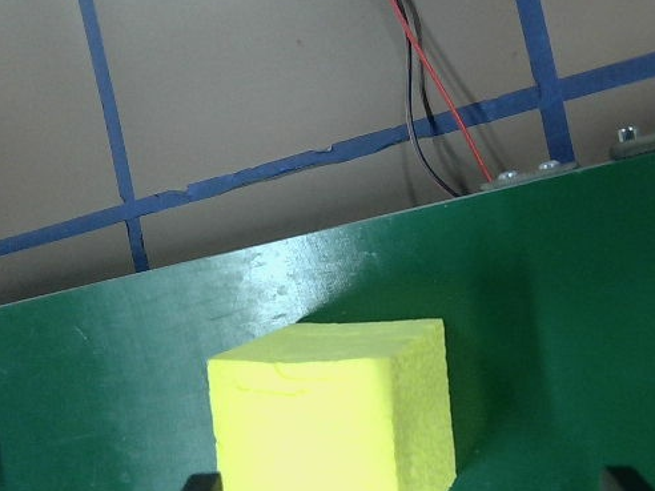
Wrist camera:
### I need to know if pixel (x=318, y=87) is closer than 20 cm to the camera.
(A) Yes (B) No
(B)

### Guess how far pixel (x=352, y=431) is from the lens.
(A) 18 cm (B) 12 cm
(A)

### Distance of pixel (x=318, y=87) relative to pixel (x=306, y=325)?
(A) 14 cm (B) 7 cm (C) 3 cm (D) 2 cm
(A)

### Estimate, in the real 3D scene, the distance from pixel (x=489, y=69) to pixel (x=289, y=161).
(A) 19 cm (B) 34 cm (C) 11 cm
(C)

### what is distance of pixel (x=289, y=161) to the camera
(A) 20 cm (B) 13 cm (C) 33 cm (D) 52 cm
(C)

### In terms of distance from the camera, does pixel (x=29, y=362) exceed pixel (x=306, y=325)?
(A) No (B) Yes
(B)

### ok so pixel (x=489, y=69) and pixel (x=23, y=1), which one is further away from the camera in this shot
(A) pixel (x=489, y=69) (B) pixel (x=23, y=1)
(B)

